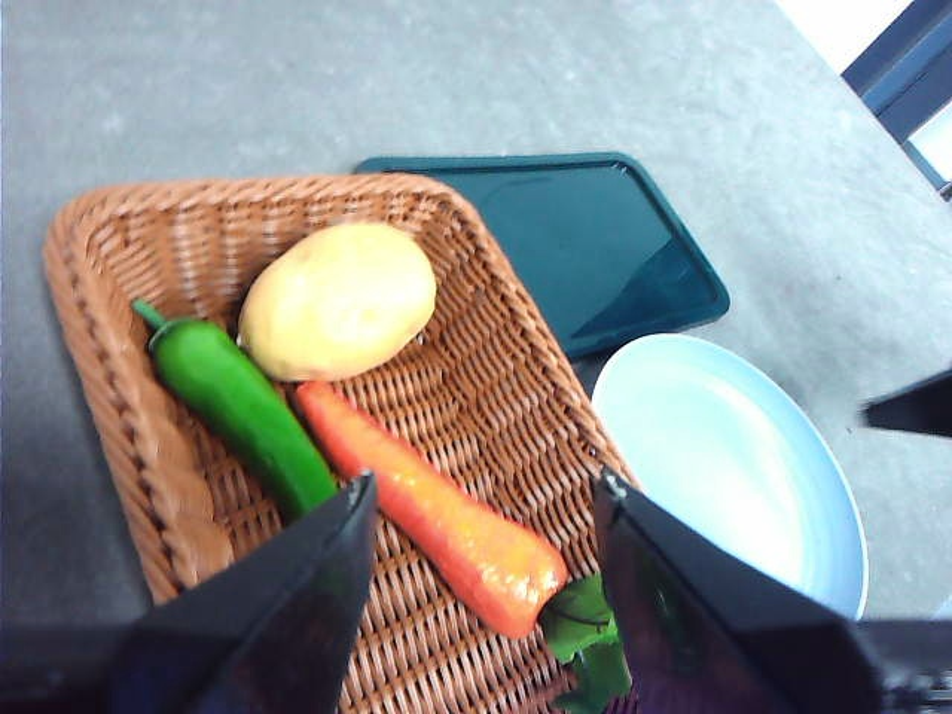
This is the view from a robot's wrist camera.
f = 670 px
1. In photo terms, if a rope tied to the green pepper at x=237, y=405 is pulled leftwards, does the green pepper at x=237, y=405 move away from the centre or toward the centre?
away from the centre
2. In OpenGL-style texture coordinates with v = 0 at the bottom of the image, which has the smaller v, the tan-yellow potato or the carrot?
the carrot
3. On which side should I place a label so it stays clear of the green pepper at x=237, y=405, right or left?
right
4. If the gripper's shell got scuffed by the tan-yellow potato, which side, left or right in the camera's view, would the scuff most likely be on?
left
